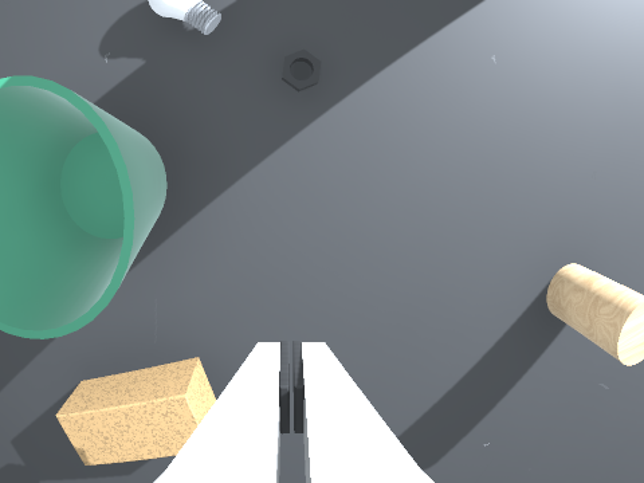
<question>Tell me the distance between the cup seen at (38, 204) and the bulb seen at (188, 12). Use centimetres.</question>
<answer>10.8 cm.</answer>
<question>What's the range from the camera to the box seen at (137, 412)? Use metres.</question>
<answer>0.173 m.</answer>
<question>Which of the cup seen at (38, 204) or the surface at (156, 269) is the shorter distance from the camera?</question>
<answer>The cup seen at (38, 204).</answer>
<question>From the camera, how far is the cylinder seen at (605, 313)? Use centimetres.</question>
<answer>17.3 cm.</answer>
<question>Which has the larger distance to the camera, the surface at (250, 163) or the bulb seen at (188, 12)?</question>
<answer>The surface at (250, 163).</answer>
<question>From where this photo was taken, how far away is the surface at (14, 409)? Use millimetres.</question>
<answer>207 mm.</answer>
